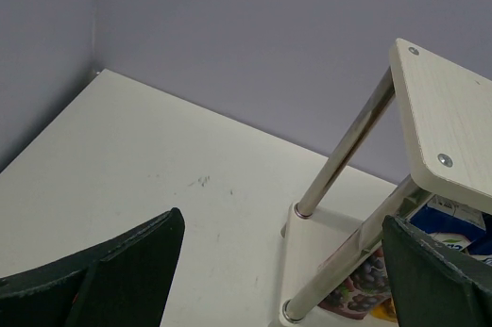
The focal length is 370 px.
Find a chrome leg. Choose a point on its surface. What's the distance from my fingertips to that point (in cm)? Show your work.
Where the fingertips would meet: at (281, 221), depth ≈ 14.9 cm
Chrome leg: at (407, 196), depth ≈ 28.2 cm
Ahead = object depth − fingertip depth = 28.2 − 14.9 = 13.3 cm
Right of the fingertips ≈ 9.1 cm
Down from the fingertips ≈ -0.3 cm
Straight-line distance = √(ahead² + right² + down²) = √(13.3² + 9.1² + (-0.3)²) = 16.1 cm
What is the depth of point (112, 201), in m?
0.524
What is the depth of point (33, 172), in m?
0.505
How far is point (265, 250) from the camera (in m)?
0.570
